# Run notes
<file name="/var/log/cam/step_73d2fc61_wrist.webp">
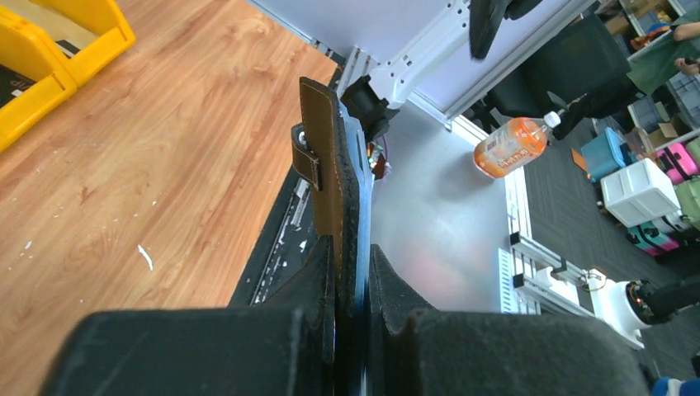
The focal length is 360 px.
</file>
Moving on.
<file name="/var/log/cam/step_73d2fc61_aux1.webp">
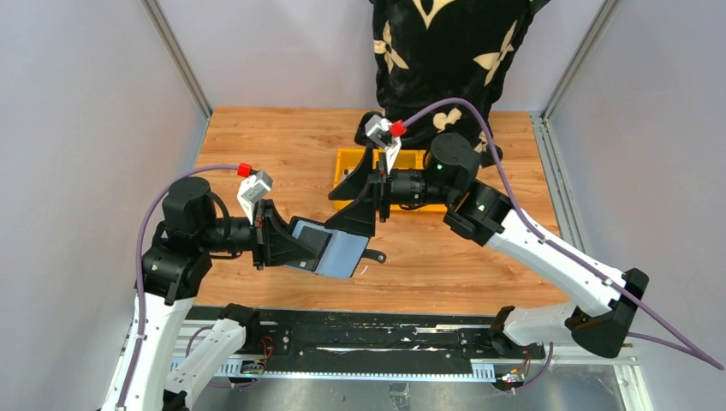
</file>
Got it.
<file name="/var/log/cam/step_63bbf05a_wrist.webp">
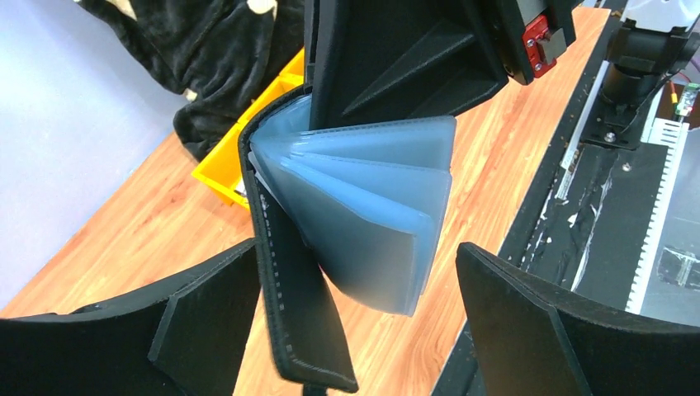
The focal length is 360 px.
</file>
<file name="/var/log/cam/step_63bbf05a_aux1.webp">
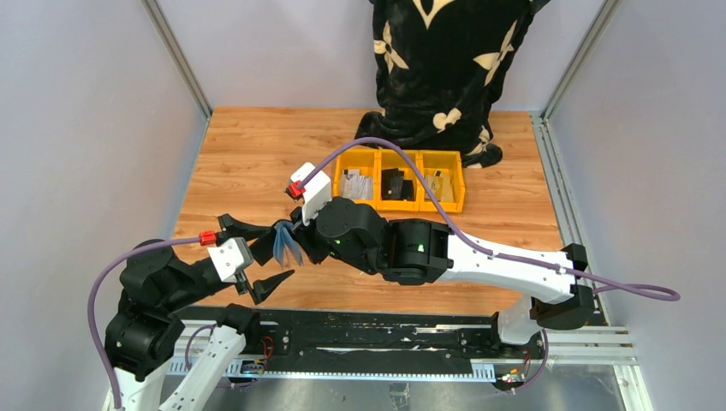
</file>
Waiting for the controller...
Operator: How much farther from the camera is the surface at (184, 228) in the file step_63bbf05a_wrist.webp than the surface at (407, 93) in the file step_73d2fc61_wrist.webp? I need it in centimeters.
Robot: 8.6cm.
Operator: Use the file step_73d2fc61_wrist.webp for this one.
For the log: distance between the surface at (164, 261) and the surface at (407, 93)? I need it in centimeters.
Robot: 40.1cm.
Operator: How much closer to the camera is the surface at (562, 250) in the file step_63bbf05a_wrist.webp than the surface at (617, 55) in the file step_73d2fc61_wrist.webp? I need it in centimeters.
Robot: 165.7cm.
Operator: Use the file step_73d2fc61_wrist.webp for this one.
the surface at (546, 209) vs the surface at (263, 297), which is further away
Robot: The surface at (546, 209).
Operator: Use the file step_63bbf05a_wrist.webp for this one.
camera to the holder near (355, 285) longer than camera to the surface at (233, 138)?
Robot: Nope.
